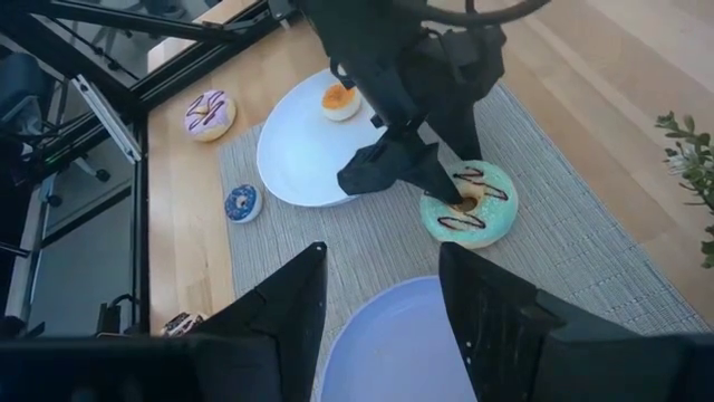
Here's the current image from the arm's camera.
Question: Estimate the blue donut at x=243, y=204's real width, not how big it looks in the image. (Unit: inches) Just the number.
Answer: 2

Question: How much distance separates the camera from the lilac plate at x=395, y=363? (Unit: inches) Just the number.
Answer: 12

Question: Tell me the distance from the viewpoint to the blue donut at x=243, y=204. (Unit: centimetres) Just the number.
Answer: 44

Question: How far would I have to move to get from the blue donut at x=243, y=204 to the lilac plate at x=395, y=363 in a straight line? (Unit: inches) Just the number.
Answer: 10

